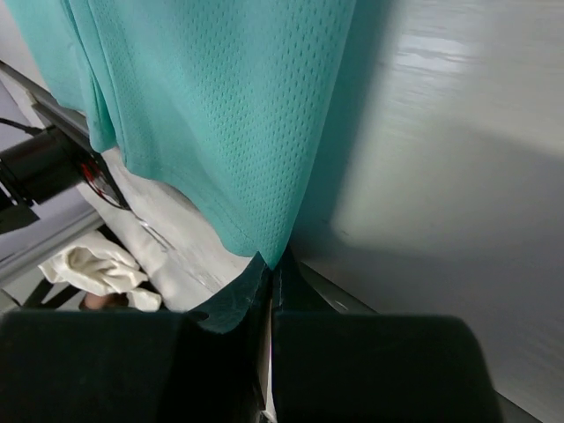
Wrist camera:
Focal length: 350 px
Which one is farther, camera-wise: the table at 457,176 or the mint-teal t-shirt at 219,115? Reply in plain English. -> The mint-teal t-shirt is further away.
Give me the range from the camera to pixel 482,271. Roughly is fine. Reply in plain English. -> Roughly 8cm from the viewpoint.
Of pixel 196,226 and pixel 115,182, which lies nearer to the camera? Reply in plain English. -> That would be pixel 196,226.
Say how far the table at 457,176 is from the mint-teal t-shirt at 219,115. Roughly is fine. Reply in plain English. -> Around 8cm, point to point.
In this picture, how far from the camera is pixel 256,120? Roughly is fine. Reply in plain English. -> I'd estimate 10cm.
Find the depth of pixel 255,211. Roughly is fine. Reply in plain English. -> Approximately 13cm.
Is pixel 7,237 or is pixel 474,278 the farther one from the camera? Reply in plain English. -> Pixel 7,237 is deeper.
